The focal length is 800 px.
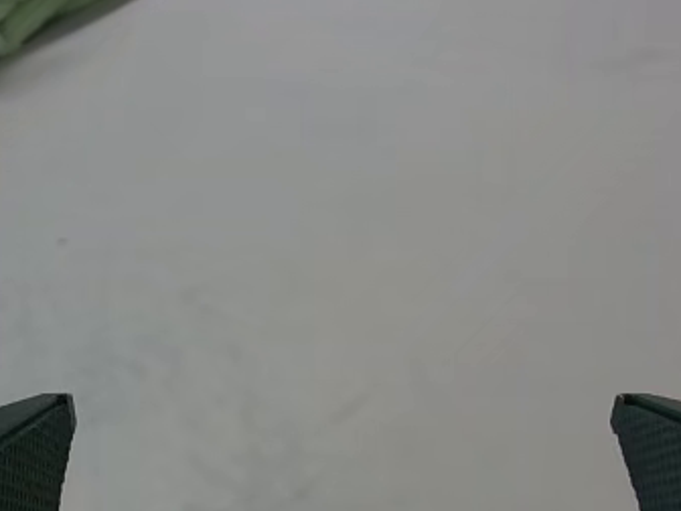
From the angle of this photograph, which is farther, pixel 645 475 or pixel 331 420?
pixel 331 420

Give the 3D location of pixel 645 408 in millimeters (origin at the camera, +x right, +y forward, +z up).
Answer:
(37, 100, -19)

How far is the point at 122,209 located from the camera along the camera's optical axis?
29.5 centimetres

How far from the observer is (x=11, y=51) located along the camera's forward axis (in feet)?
1.540

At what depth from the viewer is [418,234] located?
0.776 feet

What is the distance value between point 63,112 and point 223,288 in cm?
19.0

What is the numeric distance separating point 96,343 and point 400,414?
10.3 cm

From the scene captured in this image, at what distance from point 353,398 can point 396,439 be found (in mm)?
17

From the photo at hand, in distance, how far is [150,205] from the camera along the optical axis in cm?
29.2

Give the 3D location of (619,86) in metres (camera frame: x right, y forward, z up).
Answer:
(0.087, 0.266, 0.053)

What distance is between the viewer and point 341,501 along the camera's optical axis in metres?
0.172

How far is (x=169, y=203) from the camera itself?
0.945 feet

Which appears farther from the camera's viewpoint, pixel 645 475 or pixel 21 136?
pixel 21 136

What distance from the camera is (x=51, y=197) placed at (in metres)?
0.318

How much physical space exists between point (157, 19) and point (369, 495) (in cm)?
34.3

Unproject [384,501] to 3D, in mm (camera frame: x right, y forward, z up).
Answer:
(10, 169, -53)

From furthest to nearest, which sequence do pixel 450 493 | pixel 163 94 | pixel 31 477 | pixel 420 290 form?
1. pixel 163 94
2. pixel 420 290
3. pixel 450 493
4. pixel 31 477

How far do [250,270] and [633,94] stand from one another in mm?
131

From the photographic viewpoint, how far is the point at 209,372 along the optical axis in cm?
21.5

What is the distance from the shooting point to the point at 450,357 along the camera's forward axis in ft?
0.642

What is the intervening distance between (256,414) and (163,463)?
2.7cm

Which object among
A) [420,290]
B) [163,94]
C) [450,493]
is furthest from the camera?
[163,94]
